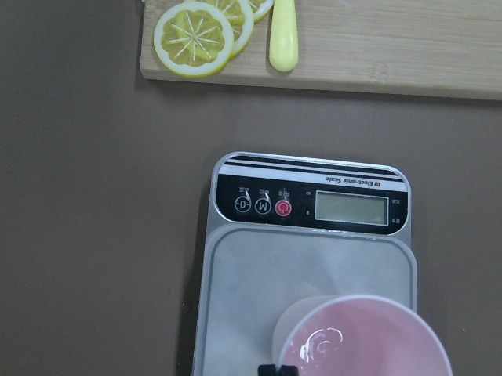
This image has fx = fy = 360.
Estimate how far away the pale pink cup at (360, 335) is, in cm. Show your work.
True span ≈ 9.2 cm
Edges: (272, 335), (436, 335)
Span in pixels = 436 - 272 = 164 px
Distance = focal length × true span / span in pixels = 360 × 9.2 / 164 = 20.2 cm
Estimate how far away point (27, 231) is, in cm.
27.1
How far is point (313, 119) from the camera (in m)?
0.299
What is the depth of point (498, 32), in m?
0.300
